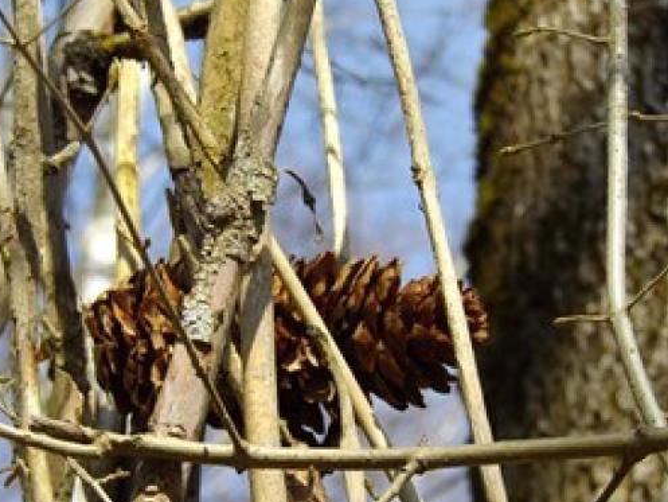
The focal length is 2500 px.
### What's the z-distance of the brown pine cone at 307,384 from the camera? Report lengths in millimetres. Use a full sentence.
The brown pine cone at 307,384 appears at a camera distance of 793 mm.

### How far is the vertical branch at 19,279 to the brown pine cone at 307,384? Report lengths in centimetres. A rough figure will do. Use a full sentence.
Measured point to point, the vertical branch at 19,279 and the brown pine cone at 307,384 are 11 cm apart.

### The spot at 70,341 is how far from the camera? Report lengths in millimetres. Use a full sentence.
The range from the camera to the spot at 70,341 is 894 mm.

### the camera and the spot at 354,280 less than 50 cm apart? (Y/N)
N

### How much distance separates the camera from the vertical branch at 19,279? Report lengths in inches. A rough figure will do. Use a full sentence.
In this image, the depth of the vertical branch at 19,279 is roughly 33 in.

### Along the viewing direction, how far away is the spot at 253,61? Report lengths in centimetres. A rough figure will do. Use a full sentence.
The spot at 253,61 sits 79 cm from the camera.

